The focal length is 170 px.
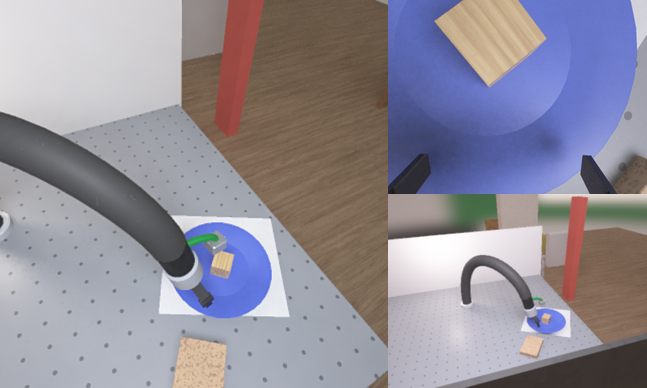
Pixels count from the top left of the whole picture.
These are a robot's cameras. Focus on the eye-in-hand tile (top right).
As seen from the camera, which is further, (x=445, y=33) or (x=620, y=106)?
(x=620, y=106)

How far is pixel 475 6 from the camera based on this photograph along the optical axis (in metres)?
0.09

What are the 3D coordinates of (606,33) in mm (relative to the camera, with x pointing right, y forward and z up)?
(71, 132, 51)

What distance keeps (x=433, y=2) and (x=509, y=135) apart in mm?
115

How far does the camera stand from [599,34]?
133 millimetres

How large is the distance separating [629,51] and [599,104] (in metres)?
0.05

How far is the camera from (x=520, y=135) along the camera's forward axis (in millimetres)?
132

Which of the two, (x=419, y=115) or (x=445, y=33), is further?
(x=419, y=115)

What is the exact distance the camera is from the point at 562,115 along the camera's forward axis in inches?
5.28

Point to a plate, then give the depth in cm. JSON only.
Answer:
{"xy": [519, 110], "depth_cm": 13.3}

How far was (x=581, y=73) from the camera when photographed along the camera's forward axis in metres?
0.14

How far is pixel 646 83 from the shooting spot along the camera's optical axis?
15.4 centimetres

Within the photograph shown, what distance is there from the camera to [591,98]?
0.13 metres

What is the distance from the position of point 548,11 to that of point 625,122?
0.12 m

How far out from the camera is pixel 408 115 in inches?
4.66

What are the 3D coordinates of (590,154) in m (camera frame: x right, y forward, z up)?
(0.056, 0.129, -0.044)

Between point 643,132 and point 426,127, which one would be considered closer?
point 426,127

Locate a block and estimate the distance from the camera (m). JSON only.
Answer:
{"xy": [491, 35], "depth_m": 0.087}

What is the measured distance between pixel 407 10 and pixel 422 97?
0.06 meters
